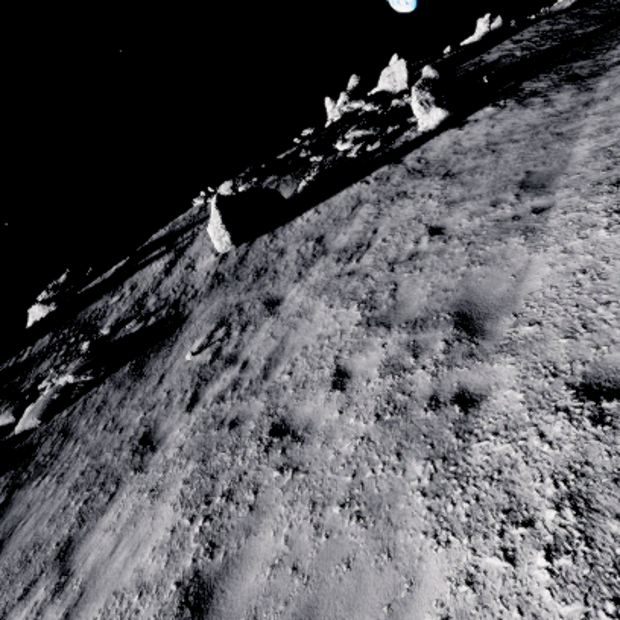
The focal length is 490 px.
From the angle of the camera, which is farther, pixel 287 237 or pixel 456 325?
pixel 287 237

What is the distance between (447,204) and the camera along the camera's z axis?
33.6 ft

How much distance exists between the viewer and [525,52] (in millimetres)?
24123

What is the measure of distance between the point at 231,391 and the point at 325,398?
2.97 m

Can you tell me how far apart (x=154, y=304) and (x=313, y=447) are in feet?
41.9

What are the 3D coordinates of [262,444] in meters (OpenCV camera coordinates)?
(-0.61, 1.71, 6.72)

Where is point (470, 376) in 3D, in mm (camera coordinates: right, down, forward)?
(1666, 656, 5093)

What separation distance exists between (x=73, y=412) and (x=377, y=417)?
34.5ft

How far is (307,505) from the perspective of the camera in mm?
5071

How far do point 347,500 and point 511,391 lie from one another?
1.81 metres

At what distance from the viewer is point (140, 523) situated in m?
7.10

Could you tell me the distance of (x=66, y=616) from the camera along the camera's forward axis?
21.1 feet

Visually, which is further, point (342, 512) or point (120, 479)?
point (120, 479)

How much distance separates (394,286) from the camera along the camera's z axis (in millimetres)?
8341

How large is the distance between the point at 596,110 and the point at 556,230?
19.6 ft

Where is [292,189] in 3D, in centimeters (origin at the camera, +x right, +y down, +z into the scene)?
(-75, -538, 2091)

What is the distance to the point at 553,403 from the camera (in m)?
3.94

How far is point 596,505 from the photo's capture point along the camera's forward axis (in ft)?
9.88

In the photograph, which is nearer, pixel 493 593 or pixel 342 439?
pixel 493 593

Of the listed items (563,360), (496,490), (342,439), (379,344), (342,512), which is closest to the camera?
(496,490)

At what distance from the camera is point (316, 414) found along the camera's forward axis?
21.2 feet

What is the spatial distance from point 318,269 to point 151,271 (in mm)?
11071

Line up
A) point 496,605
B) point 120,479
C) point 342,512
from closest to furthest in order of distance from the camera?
point 496,605, point 342,512, point 120,479
